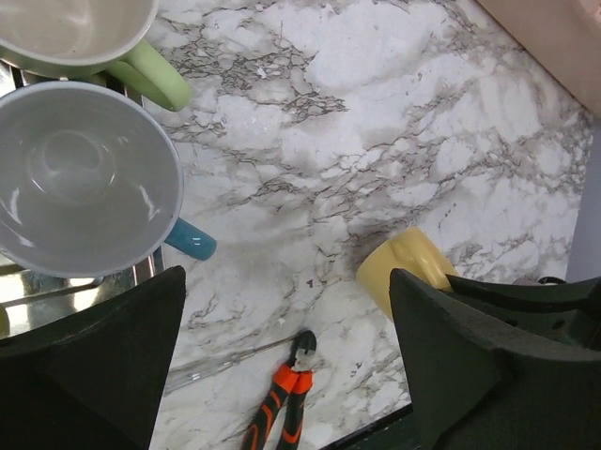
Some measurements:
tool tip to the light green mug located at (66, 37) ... 201 mm
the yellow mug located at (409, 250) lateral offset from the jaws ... right by 97 mm
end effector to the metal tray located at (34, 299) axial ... 38 mm
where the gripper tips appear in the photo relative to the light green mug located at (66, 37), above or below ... below
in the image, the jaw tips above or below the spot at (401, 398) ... above
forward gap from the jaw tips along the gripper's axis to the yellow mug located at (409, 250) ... 105 mm
